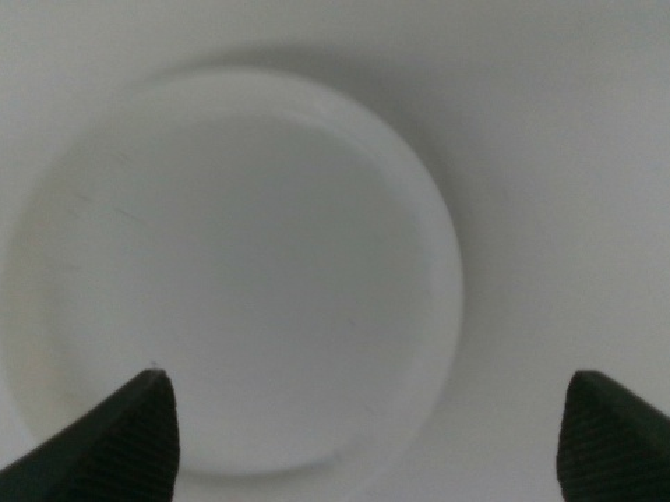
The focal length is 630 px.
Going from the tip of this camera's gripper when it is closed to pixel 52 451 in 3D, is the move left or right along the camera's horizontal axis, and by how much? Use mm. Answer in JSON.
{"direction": "left", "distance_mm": 44}

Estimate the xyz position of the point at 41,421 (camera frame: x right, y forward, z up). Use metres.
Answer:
(-0.123, 0.265, -0.071)

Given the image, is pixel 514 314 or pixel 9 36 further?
pixel 9 36

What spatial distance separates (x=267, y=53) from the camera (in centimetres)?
28.1

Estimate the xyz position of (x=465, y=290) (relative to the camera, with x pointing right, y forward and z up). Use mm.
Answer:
(55, 268, -17)

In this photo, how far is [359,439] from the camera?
263 mm

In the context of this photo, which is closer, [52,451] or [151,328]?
[52,451]

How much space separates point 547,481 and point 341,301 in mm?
112

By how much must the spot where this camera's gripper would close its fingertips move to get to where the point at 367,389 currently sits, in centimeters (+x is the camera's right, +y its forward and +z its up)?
(0.7, 14.6, -2.7)

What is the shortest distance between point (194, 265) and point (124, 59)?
9.9 centimetres

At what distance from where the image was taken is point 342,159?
0.271 m

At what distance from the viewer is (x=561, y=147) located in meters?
0.273

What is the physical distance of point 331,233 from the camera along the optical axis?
0.270 metres

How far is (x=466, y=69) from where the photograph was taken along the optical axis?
278 mm

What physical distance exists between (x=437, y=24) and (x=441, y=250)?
10.1 cm

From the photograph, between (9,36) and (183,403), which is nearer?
(183,403)

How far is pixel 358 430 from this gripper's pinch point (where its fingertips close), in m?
0.151

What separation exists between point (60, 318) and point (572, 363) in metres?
0.216

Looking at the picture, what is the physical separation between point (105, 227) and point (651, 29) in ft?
0.829

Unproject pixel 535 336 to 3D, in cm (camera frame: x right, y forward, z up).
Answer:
(8.3, 26.4, -3.6)

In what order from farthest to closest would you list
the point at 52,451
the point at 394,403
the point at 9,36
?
the point at 9,36 → the point at 394,403 → the point at 52,451

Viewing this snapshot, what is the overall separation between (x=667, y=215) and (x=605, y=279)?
0.127 feet

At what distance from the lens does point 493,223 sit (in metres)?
0.270

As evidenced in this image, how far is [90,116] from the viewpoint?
27.9 cm

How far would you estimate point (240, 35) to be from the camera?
0.282 m

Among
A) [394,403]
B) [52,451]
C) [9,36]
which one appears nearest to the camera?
[52,451]

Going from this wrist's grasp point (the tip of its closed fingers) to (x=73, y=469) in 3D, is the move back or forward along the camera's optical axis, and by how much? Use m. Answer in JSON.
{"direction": "back", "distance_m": 0.038}
